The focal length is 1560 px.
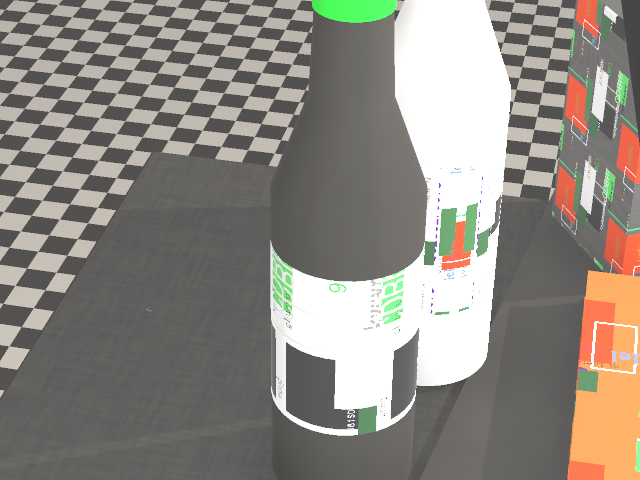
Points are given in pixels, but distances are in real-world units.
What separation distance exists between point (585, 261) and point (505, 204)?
68mm

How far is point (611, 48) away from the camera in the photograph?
738mm

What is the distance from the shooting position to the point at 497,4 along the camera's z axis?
2725 millimetres

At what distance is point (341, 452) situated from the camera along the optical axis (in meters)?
0.629

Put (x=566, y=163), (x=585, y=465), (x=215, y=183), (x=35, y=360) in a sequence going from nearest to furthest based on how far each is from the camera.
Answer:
1. (x=585, y=465)
2. (x=35, y=360)
3. (x=566, y=163)
4. (x=215, y=183)

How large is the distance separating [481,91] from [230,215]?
233mm

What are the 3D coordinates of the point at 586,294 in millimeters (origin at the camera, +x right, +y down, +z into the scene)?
(127, 26, 742)

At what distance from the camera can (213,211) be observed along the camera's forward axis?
0.836m

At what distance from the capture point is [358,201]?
568 millimetres

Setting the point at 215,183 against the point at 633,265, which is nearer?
the point at 633,265

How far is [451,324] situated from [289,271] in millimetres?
125

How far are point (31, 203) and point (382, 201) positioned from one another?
1.649m

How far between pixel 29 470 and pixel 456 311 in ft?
0.646

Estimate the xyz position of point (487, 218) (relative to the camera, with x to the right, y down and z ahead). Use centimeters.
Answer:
(7.2, -0.9, 67.2)

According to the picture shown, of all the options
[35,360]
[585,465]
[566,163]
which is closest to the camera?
[585,465]

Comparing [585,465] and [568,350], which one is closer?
[585,465]

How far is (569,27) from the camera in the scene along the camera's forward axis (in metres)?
2.652

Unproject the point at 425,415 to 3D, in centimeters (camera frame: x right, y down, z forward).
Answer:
(4.7, 7.8, 69.7)

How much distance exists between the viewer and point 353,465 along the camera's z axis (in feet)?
2.078

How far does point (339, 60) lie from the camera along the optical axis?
0.550m

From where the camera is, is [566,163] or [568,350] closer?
[568,350]

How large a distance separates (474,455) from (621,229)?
0.155 meters

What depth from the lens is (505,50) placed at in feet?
8.453
